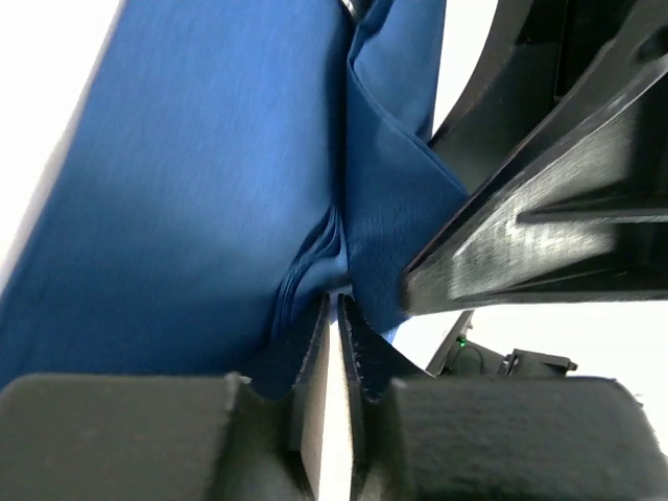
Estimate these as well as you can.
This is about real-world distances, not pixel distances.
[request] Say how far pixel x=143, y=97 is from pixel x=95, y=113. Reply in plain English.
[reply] Pixel x=143, y=97 and pixel x=95, y=113 sit about 0.9 cm from each other.
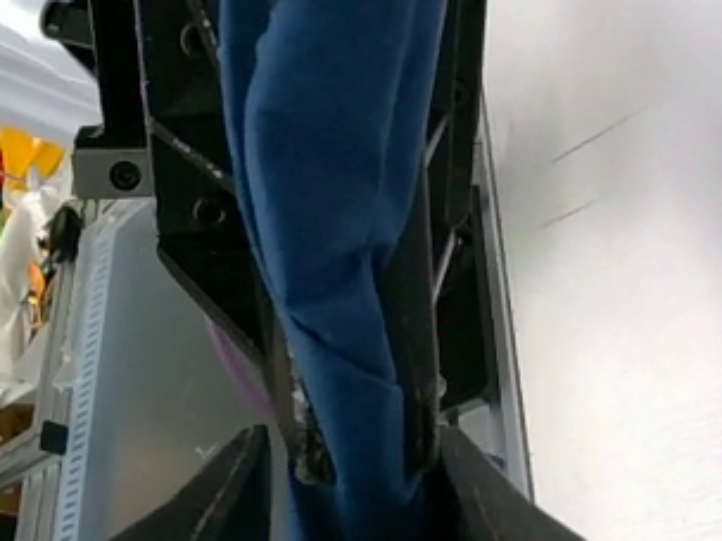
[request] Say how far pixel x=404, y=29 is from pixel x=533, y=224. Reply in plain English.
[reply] Pixel x=404, y=29 and pixel x=533, y=224 sit about 45.6 cm from each other.
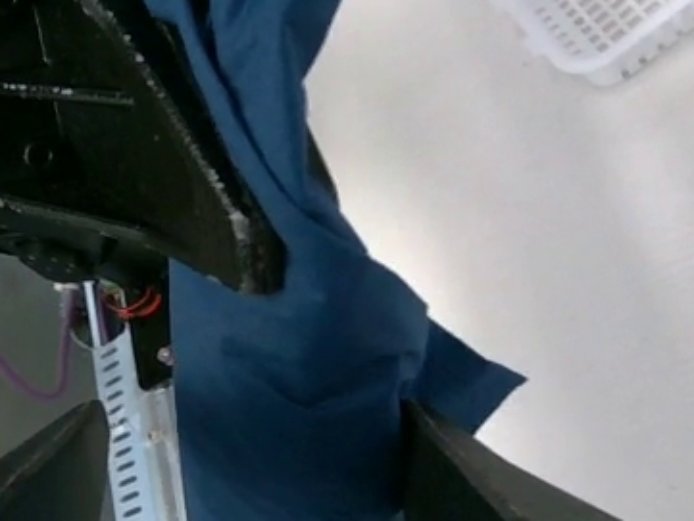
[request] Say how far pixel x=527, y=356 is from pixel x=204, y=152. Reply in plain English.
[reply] Pixel x=527, y=356 and pixel x=204, y=152 sit about 31.2 cm from each other.
